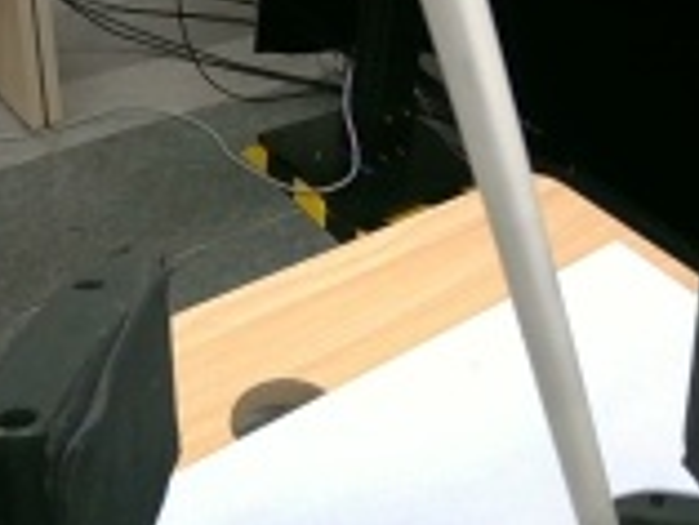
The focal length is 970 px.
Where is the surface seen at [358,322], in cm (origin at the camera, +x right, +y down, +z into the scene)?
(0.5, 3.0, 48.2)

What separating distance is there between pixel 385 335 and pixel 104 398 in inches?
15.66

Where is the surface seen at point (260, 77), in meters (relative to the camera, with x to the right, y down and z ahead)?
(-0.179, -0.374, 1.954)

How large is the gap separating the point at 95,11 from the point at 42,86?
1.496 feet

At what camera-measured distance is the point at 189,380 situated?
44.2 cm

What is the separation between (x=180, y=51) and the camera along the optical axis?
2.006m

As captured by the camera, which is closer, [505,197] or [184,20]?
[505,197]

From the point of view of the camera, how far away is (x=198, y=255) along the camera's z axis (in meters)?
1.506

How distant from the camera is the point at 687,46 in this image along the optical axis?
119.4 cm

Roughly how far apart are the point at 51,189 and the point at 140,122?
25.4 cm

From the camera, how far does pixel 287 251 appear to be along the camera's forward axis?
1539 mm

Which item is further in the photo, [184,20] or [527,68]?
[184,20]

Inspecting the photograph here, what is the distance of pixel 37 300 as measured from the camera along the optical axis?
1396 millimetres

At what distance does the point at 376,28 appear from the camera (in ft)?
5.078

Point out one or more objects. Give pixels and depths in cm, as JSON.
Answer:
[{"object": "chopstick", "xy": [483, 100], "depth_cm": 12.7}]

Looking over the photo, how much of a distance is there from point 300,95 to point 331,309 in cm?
147.8

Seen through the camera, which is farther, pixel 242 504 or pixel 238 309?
pixel 238 309

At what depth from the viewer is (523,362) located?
440 mm
